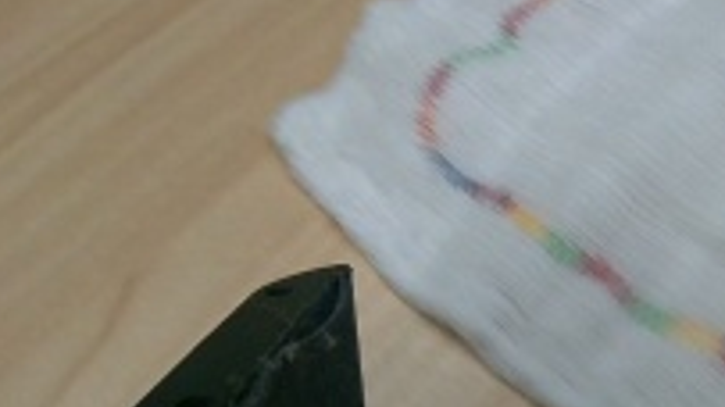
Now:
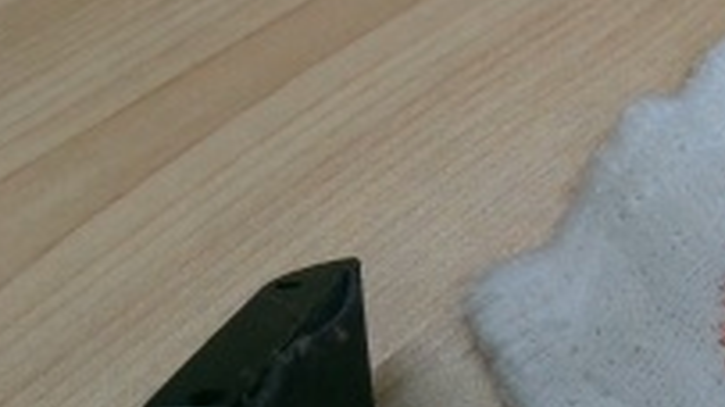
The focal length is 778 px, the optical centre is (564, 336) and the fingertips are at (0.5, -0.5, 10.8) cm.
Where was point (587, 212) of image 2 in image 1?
[343, 68]
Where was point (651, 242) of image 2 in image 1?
[380, 79]
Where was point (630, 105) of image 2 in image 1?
[372, 6]
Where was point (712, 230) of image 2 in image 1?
[416, 67]
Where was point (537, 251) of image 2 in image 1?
[314, 92]
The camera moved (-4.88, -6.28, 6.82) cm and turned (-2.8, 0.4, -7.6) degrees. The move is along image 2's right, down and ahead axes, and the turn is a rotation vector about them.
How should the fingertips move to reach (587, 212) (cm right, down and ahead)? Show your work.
Same point in image 1: (343, 68)
Lens distortion: small
Without the rotation = (343, 68) rotated by (2.8, -0.4, 7.6) degrees = (374, -4)
Disparity in y = -4 - 212 = -216 px
Pixels from centre = -4 - 336 = -340 px
Depth = (focal length · move down - pixels from centre · move ahead) / disparity = (778 · (-6.28) - (-340) · 6.82) / (-216) = (-4885.84 - (-2318.8)) / (-216) = -2567.04 / (-216) = 11.9 cm
Right of the camera = (x - centre x) · depth / focal length = (587 - 564) · 11.9 / 778 = 0.4 cm
Down from the camera = (y - centre y) · depth / focal length = (212 - 336) · 11.9 / 778 = -1.9 cm
From the fingertips = (right, down, depth) - fingertips = (0.4, -1.9, 11.9) - (0.5, -0.5, 10.8) = (-0.1, -1.4, 1.1) cm
Between the fingers? no
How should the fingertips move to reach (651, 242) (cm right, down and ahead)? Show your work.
Same point in image 1: (380, 79)
Lens distortion: small
Without the rotation = (380, 79) rotated by (2.8, -0.4, 7.6) degrees = (410, 13)
Disparity in x = 410 - 651 = -241 px
Pixels from centre = 410 - 564 = -154 px
Depth = (focal length · move right - pixels from centre · move ahead) / disparity = (778 · (-4.88) - (-154) · 6.82) / (-241) = (-3796.64 - (-1050.28)) / (-241) = -2746.36 / (-241) = 11.4 cm
Right of the camera = (x - centre x) · depth / focal length = (651 - 564) · 11.4 / 778 = 1.3 cm
Down from the camera = (y - centre y) · depth / focal length = (242 - 336) · 11.4 / 778 = -1.4 cm
From the fingertips = (right, down, depth) - fingertips = (1.3, -1.4, 11.4) - (0.5, -0.5, 10.8) = (0.8, -0.9, 0.6) cm
Between the fingers? maybe
